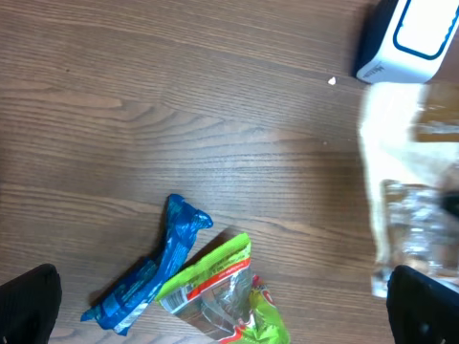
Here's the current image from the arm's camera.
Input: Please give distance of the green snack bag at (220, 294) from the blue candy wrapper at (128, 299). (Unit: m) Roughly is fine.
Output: 0.10 m
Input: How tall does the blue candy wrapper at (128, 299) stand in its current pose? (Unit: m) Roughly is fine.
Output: 0.05 m
